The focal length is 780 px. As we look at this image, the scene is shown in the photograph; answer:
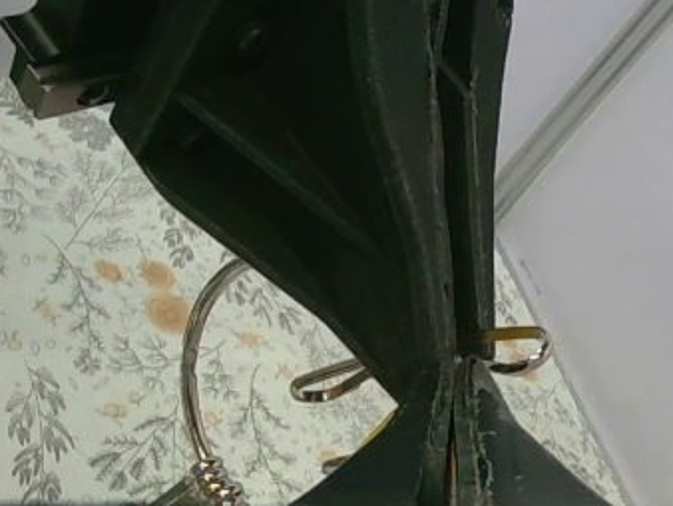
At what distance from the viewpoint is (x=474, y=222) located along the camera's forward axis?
0.149 meters

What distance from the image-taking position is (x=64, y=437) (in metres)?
0.502

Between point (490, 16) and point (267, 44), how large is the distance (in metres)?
0.041

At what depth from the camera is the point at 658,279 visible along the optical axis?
0.824 metres

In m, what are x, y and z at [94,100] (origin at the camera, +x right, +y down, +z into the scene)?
(-0.044, -0.028, 0.155)

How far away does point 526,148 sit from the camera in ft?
3.321

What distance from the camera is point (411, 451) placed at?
0.314ft

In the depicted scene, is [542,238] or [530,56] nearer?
[530,56]

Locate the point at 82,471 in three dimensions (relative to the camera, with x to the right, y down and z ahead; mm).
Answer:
(-150, 131, 491)

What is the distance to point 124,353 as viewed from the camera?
22.50 inches

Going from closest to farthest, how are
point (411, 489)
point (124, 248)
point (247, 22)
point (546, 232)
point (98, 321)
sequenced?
point (411, 489) → point (247, 22) → point (98, 321) → point (124, 248) → point (546, 232)

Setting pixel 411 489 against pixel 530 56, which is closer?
pixel 411 489

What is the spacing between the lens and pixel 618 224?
0.888 metres

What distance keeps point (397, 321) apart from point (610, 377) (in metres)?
0.770

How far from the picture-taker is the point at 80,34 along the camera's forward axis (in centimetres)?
14.4

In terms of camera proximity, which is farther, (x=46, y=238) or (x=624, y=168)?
(x=624, y=168)

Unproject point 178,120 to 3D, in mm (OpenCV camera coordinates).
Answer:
(-29, -25, 155)

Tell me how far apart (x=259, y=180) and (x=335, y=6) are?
0.044m

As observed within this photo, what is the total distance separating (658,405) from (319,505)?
0.802 meters

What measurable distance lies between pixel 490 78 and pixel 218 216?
0.061 metres

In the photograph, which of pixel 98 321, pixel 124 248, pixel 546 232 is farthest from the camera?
pixel 546 232

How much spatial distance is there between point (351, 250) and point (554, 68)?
855mm

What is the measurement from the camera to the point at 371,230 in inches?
5.81
